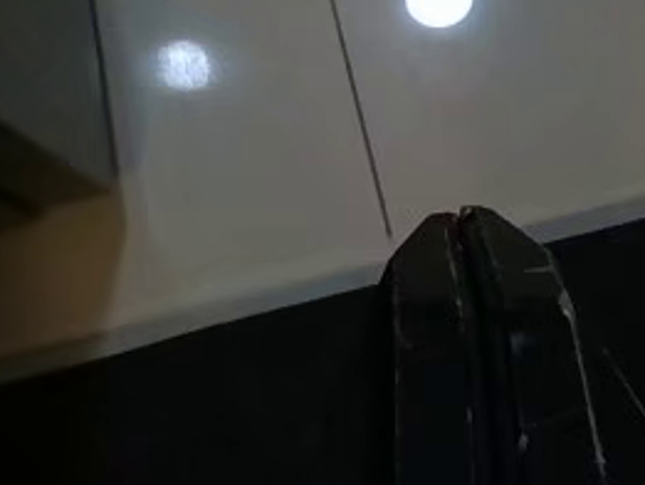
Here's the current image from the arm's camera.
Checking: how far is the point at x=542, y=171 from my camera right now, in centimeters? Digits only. 78.1
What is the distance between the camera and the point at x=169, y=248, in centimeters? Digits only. 81.1
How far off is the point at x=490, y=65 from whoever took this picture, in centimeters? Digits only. 80.2
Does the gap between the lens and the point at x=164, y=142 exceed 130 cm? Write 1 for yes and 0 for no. 0
